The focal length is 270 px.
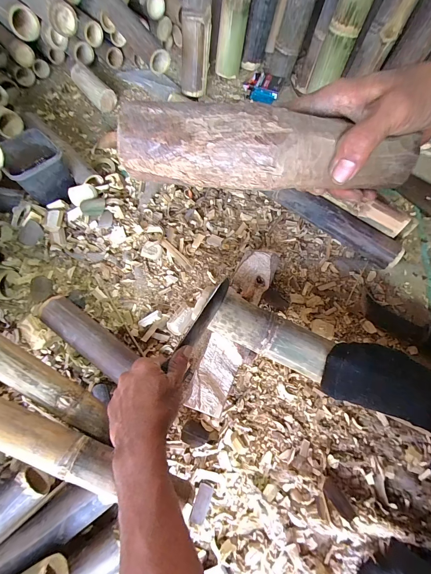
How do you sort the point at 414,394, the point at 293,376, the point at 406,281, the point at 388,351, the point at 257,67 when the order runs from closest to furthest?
the point at 414,394, the point at 388,351, the point at 293,376, the point at 406,281, the point at 257,67

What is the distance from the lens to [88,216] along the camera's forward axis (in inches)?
24.46

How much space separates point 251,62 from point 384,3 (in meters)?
0.336

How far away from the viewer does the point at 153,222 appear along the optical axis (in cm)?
63.4

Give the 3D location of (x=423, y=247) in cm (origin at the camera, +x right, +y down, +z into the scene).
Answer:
(45.9, -8.7, 60.4)

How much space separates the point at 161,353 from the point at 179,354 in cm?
16.4

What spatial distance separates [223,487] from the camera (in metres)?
0.455

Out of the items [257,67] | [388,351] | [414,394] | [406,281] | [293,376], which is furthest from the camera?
[257,67]

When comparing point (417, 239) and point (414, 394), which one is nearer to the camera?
point (414, 394)

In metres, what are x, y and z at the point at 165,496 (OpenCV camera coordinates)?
(-0.045, 0.191, 0.249)

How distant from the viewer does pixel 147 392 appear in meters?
0.318

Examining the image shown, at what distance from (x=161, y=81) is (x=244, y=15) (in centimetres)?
26.3

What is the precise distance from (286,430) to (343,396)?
0.440 feet

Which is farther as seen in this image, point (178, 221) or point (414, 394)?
point (178, 221)

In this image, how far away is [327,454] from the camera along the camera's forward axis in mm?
468

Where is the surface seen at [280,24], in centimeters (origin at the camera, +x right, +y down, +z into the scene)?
(17.6, -71.5, 74.6)

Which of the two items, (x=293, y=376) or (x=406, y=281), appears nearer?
(x=293, y=376)

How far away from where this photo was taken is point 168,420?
30.9cm

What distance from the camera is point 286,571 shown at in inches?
16.36

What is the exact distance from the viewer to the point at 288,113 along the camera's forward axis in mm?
220

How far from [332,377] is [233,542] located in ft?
0.997

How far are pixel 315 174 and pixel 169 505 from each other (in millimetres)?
319

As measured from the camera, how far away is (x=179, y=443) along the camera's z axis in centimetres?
47.8
